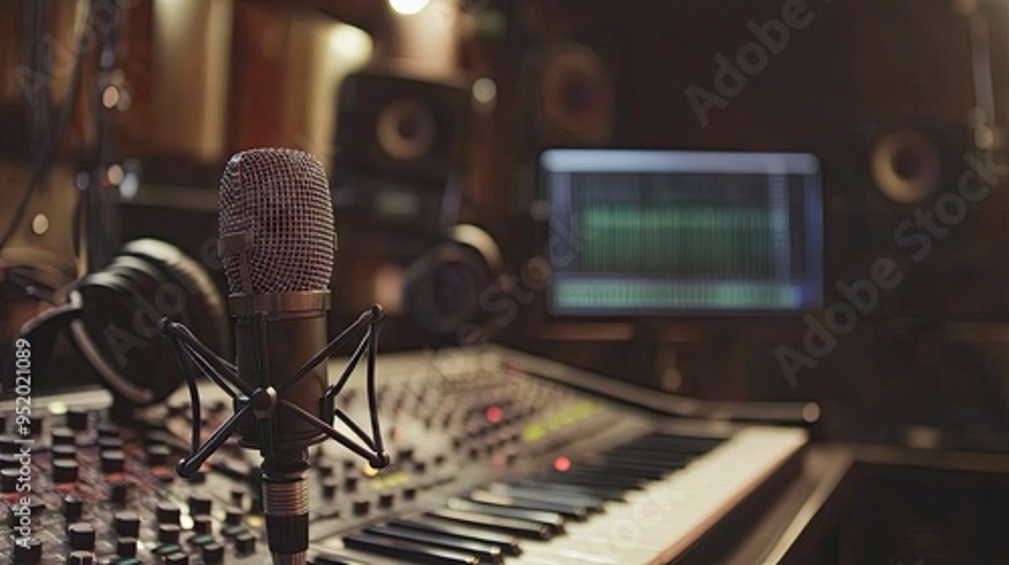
What is the depth value of the black headphone at pixel (x=136, y=317)?
(a) 38.6 in
(b) 19.3 in
(c) 4.8 in
(d) 9.6 in
a
How far into the scene is the metal mesh grille at pixel (x=279, y=220), counting from the camera?
(a) 31.7 in
(b) 21.9 in
a
Taking 60 in as the threshold, is the black piano key at pixel (x=461, y=531) beyond it from the camera?
(a) No
(b) Yes
a
